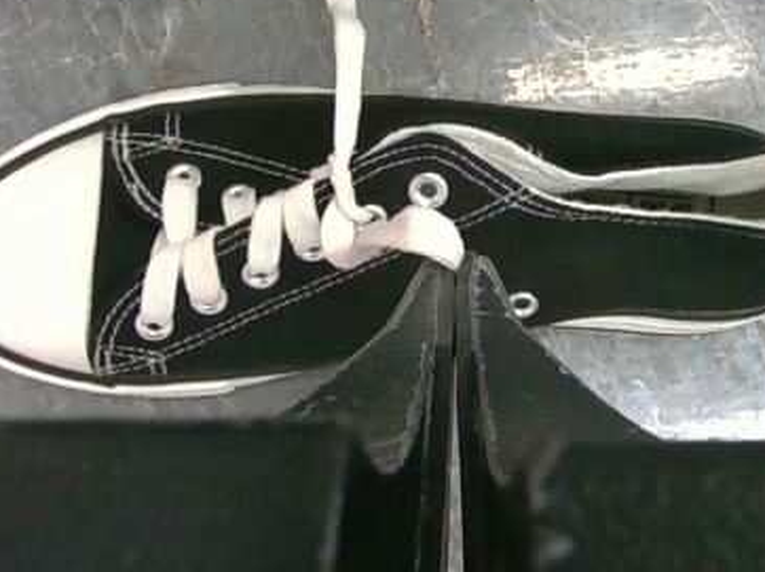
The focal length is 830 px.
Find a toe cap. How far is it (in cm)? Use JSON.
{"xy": [20, 233], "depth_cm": 22.8}
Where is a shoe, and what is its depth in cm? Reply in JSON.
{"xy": [89, 256], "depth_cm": 22.5}
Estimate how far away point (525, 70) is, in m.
0.269
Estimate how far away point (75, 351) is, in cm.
22.4
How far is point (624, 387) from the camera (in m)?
0.259
